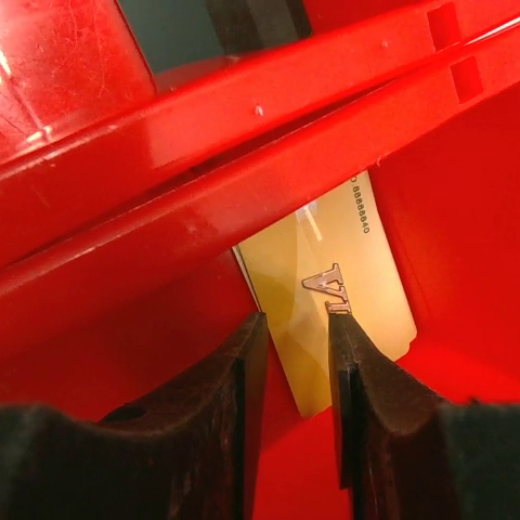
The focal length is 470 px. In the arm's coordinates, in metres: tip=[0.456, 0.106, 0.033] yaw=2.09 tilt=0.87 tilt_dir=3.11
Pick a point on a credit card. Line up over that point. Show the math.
Credit card: at (319, 268)
Spot straight below the gripper: (283, 313)
Error right in the image ~ 0.014 m
Error up in the image ~ 0.014 m
Image right, in the arm's axes = (cos(yaw), sin(yaw)) = (cos(2.09), sin(2.09)) = (-0.496, 0.868)
Image up, in the arm's axes = (-sin(yaw), cos(yaw)) = (-0.868, -0.496)
Move = error right * image right + error up * image up = 0.014 * (-0.496, 0.868) + 0.014 * (-0.868, -0.496) = (-0.019, 0.005) m
Goal = tip + move = (0.456, 0.106) + (-0.019, 0.005) = (0.437, 0.111) m
Length of the move = sqrt((-0.019)**2 + 0.005**2) = 0.01965 m
Lined up already (within 0.02 m)? 0.01965 < 0.02, so yes
